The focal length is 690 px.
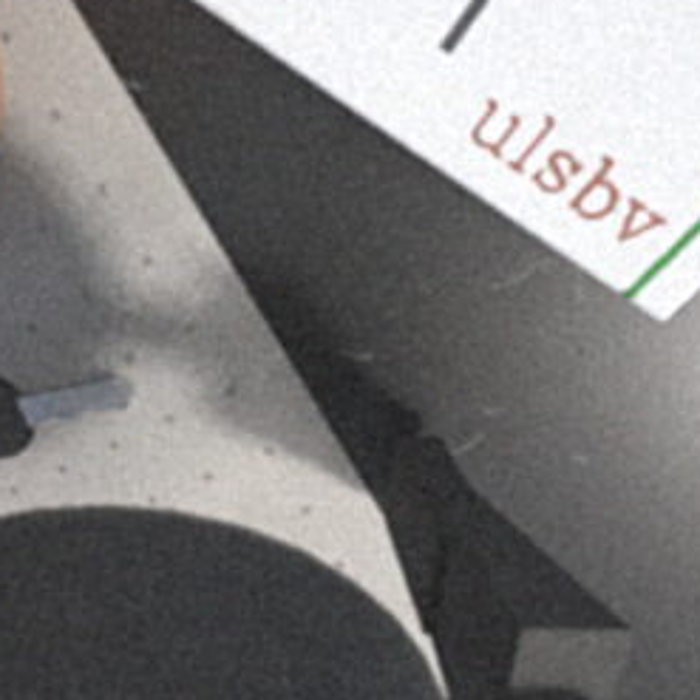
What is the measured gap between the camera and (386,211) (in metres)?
0.123

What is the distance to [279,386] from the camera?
0.137 m

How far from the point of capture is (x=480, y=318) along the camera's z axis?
13.0 centimetres

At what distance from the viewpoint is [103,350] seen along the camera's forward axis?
0.136 metres

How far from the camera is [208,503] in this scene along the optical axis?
0.492 ft

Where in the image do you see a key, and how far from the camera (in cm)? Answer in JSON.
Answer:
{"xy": [18, 412], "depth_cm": 14.0}

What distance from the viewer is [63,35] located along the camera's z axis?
112 mm

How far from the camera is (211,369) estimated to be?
137 mm
